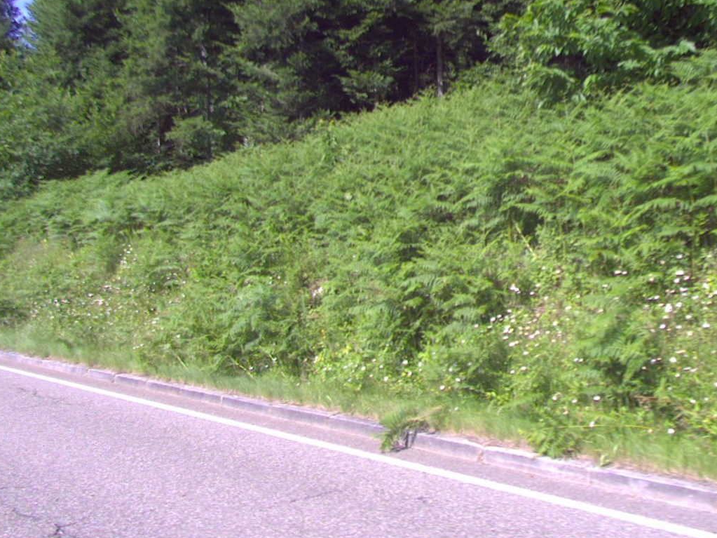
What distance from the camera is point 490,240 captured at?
7.98 m

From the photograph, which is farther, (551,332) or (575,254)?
(575,254)

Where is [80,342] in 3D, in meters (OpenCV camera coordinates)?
(-4.74, 1.23, 12.61)

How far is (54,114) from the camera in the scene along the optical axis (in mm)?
28000

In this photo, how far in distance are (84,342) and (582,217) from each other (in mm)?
9038

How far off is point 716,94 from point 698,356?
2969 mm

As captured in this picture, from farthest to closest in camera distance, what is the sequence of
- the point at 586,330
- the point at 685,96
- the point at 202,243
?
the point at 202,243 → the point at 685,96 → the point at 586,330

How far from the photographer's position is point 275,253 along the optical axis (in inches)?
459

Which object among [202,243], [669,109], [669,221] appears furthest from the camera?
[202,243]

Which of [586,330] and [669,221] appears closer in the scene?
[669,221]

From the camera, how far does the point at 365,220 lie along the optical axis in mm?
10004

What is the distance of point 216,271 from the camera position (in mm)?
11594

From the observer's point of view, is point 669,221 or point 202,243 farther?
point 202,243

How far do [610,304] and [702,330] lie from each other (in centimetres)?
77

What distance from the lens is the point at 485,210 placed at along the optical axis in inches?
380

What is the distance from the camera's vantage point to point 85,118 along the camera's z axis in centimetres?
2946

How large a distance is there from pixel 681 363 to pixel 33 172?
2554 centimetres

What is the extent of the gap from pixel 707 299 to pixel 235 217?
29.1 feet

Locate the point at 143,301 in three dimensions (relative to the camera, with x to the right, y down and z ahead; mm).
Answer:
(-3881, 584, 13257)

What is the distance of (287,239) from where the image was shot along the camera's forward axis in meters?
12.5

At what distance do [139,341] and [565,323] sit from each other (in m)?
6.52

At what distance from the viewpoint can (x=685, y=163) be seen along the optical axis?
675 centimetres

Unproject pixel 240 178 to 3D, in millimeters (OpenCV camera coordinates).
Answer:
(-2098, -1598, 12996)
